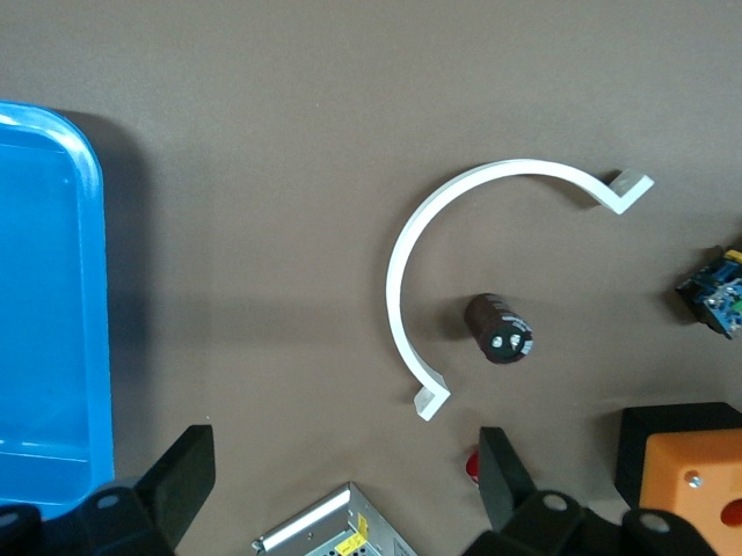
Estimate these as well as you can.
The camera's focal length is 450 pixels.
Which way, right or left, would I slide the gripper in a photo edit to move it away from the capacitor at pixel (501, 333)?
left
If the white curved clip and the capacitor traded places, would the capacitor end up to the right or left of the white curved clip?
right
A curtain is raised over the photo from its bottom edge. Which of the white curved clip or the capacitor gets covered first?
the capacitor
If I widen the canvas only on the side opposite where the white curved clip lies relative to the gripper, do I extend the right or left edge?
left
